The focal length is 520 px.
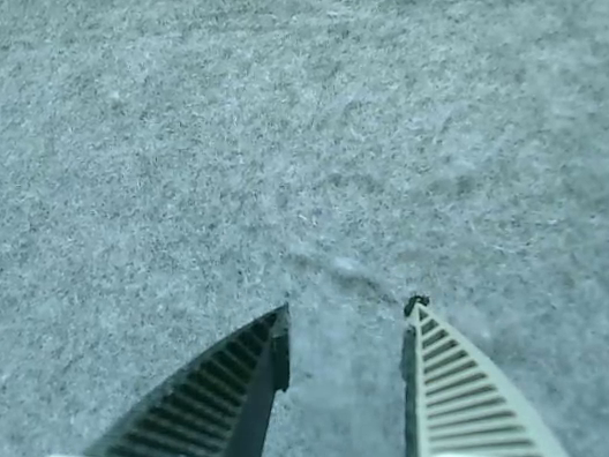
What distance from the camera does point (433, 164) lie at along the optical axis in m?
0.156

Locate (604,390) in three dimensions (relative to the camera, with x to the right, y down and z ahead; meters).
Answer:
(0.074, 0.040, 0.127)

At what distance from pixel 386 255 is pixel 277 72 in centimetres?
7.8

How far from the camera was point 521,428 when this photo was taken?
0.286 feet

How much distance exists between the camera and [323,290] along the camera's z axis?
0.158 meters

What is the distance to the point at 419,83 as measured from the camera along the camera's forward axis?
16.4 centimetres

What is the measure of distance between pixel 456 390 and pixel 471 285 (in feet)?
0.163

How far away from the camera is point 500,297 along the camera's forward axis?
14.1cm

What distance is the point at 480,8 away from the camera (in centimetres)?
16.3

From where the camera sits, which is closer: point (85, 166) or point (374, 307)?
point (374, 307)

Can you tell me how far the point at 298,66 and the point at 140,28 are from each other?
0.249ft

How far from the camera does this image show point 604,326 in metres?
0.131

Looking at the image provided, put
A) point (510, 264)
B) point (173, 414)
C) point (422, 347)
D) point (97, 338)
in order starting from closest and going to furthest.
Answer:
point (173, 414) → point (422, 347) → point (510, 264) → point (97, 338)

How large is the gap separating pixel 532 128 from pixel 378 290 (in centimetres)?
6.3

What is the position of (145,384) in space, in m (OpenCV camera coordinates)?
(-0.053, 0.052, 0.173)

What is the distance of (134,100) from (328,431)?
0.142 meters

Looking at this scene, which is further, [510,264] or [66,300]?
[66,300]

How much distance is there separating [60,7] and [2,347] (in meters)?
0.148

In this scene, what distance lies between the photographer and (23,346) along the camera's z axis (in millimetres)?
195

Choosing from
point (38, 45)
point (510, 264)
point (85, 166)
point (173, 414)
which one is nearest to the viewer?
point (173, 414)

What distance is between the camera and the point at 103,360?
181 millimetres

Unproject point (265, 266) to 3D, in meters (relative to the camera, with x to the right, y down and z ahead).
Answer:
(-0.012, 0.012, 0.167)
